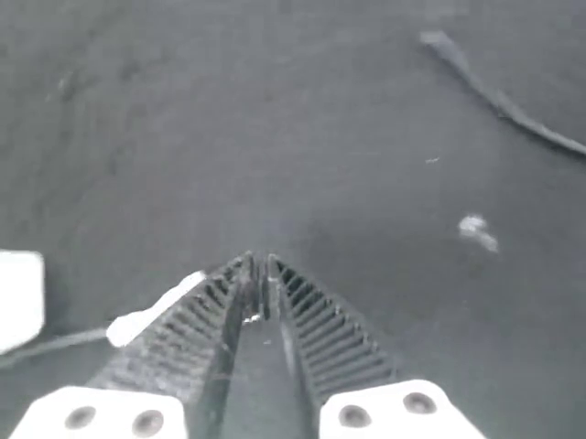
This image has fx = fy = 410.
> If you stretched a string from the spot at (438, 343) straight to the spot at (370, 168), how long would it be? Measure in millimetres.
63 millimetres
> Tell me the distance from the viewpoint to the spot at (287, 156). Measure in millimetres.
142 millimetres
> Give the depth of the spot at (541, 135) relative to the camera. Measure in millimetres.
137 millimetres
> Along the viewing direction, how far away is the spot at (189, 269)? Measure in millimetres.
145 millimetres
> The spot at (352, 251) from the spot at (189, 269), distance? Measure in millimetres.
57 millimetres
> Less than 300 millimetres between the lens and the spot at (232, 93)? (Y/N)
Y
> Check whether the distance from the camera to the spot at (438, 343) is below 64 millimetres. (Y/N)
N
